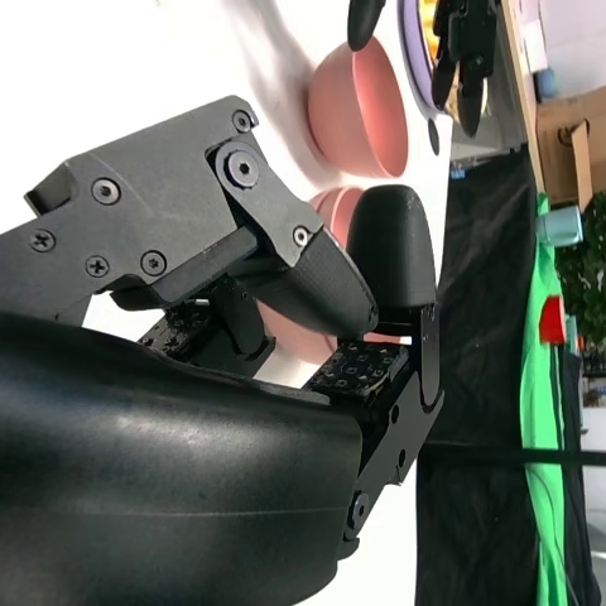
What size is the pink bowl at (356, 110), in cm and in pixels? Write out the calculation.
True size ~ 9.6 cm
Opposite edges: (343, 45), (367, 176)
Size in pixels = sqrt((367 - 343)**2 + (176 - 45)**2) = 133 px
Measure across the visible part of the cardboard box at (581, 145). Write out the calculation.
True size ~ 38.5 cm
Opposite edges: (577, 96), (586, 206)
Size in pixels = sqrt((586 - 577)**2 + (206 - 96)**2) = 110 px
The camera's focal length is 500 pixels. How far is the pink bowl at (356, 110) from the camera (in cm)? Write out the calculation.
Depth = focal length * true size / size in pixels = 500 * 9.6 / 133 = 36.1 cm
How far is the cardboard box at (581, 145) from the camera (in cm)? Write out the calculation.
Depth = focal length * true size / size in pixels = 500 * 38.5 / 110 = 175.0 cm
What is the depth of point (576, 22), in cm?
168.7
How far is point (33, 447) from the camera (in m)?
0.053
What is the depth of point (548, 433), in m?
0.917
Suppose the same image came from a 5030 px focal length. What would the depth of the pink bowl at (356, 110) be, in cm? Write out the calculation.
Depth = focal length * true size / size in pixels = 5030 * 9.6 / 133 = 363.1 cm
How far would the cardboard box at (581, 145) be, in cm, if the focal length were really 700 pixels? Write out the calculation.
Depth = focal length * true size / size in pixels = 700 * 38.5 / 110 = 245.0 cm
